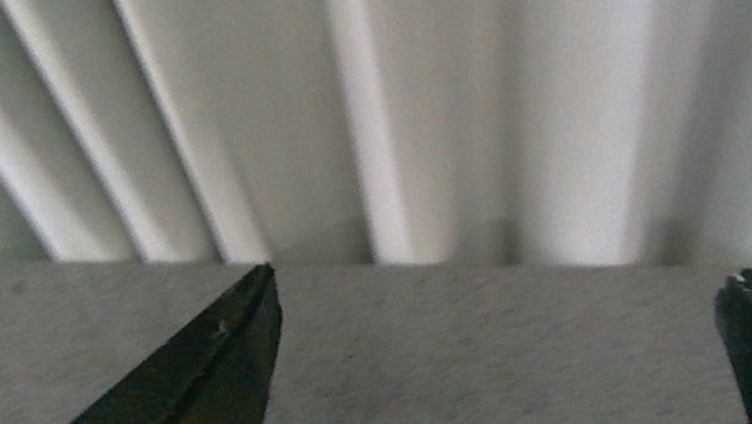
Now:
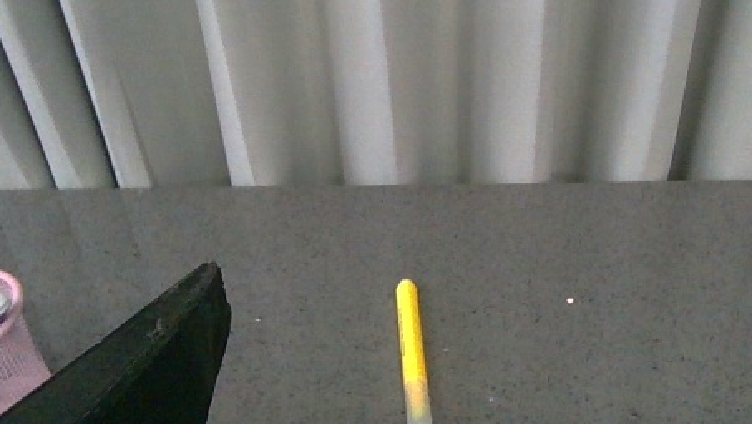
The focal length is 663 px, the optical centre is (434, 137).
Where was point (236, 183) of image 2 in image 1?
[381, 259]
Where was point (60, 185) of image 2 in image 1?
[148, 259]
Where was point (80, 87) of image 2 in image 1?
[167, 140]
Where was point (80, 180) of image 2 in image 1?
[174, 253]
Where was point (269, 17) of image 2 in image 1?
[441, 45]
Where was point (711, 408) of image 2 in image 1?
out of view
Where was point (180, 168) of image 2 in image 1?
[301, 229]
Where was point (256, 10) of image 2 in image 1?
[425, 40]
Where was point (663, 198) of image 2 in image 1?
out of view
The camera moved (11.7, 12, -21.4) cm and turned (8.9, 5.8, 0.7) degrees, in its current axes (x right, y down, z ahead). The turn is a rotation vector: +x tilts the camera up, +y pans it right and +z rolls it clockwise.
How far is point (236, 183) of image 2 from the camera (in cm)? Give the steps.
Same point in image 1: (381, 259)
Lens distortion: small
With the camera's turn undone = (381, 259) rotated by (-8.9, -5.8, -0.7) degrees = (311, 373)
Disparity in y = 373 - 183 = 190 px
Pixels from centre = 373 - 137 = 236 px
Depth = (focal length * move down - pixels from centre * move ahead) / disparity = (663 * 12 - 236 * (-21.4)) / 190 = (7956 - (-5050.4)) / 190 = 13006.4 / 190 = 68.5 cm
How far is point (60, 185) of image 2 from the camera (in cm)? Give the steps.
Same point in image 1: (148, 259)
Lens distortion: small
With the camera's turn undone = (148, 259) rotated by (-8.9, -5.8, -0.7) degrees = (52, 384)
Disparity in y = 384 - 185 = 199 px
Pixels from centre = 384 - 137 = 247 px
Depth = (focal length * move down - pixels from centre * move ahead) / disparity = (663 * 12 - 247 * (-21.4)) / 199 = (7956 - (-5285.8)) / 199 = 13241.8 / 199 = 66.5 cm
